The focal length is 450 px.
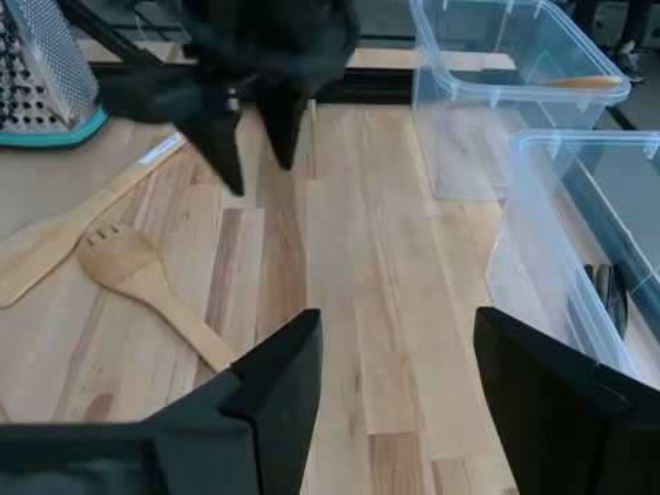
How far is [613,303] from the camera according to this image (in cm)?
41.1

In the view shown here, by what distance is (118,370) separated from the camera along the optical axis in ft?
1.197

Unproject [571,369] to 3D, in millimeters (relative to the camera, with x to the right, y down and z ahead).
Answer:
(40, 20, 70)

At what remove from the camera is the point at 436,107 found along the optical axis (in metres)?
0.477

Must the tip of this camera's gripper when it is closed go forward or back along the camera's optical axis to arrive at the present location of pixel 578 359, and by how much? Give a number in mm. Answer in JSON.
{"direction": "back", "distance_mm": 34}

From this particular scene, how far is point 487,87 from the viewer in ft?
1.307

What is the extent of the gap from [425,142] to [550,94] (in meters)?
0.192

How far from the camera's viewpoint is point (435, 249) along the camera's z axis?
462 millimetres

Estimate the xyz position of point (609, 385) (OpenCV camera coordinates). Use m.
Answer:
(0.043, 0.021, 0.064)

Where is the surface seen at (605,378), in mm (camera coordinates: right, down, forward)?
(43, 21, 66)

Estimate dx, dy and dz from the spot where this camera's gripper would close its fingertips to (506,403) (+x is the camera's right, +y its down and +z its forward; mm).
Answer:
(16, 12, -22)

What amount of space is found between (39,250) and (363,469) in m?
0.358

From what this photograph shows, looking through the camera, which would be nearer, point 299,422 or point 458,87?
point 299,422

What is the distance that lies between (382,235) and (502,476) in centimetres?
25.1

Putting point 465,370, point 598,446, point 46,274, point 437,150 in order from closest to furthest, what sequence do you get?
point 598,446 < point 465,370 < point 46,274 < point 437,150

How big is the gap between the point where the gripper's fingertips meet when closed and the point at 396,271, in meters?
0.336

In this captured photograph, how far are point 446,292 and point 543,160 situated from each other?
149mm

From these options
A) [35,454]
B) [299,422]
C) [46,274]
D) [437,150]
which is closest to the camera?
[35,454]

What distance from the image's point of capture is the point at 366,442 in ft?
1.080

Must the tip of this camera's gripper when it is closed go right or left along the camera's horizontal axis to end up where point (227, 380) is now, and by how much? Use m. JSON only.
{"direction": "left", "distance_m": 0.035}

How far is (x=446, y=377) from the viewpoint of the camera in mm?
365

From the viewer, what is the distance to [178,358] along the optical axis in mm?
373

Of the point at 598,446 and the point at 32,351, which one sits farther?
the point at 32,351

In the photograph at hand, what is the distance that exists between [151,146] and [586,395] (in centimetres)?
58.4

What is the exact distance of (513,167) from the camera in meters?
0.325

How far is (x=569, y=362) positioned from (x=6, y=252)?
50.2 centimetres

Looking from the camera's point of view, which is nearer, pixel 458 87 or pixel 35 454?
pixel 35 454
